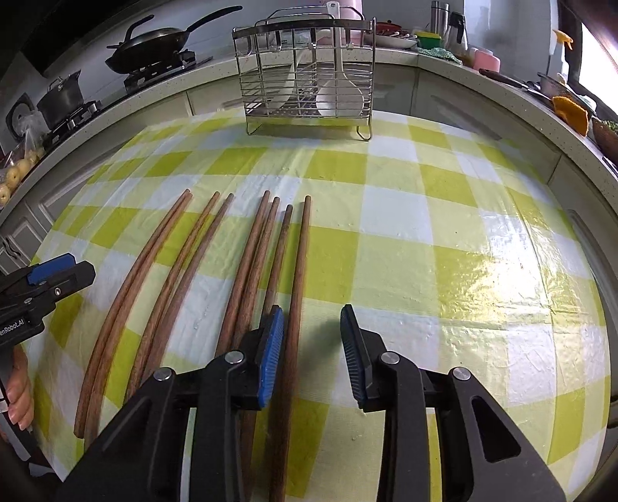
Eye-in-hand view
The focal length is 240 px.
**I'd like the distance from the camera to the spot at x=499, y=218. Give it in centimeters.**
around 17.4 cm

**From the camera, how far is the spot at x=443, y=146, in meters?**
around 0.252 m

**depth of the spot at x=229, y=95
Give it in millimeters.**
around 438 mm

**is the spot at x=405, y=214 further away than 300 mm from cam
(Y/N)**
N

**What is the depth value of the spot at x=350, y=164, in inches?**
around 8.8 in

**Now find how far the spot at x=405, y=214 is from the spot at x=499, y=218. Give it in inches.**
around 4.1 in

